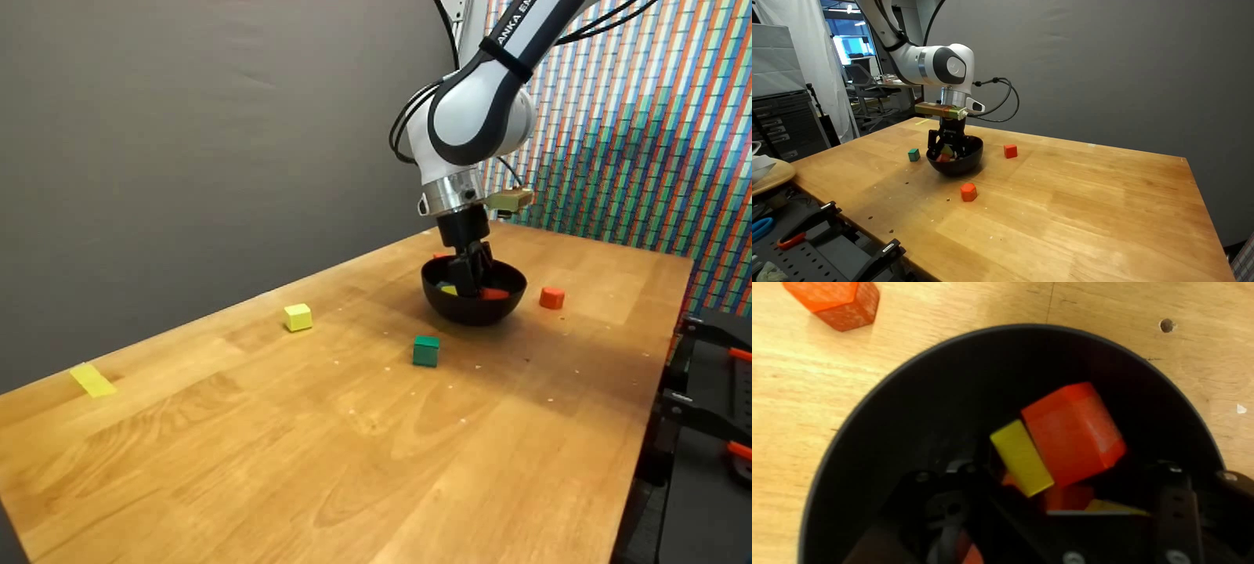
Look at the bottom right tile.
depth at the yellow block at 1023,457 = 14.2 cm.
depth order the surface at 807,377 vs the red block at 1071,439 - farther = The surface at 807,377.
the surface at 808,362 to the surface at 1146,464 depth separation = 3.7 cm.
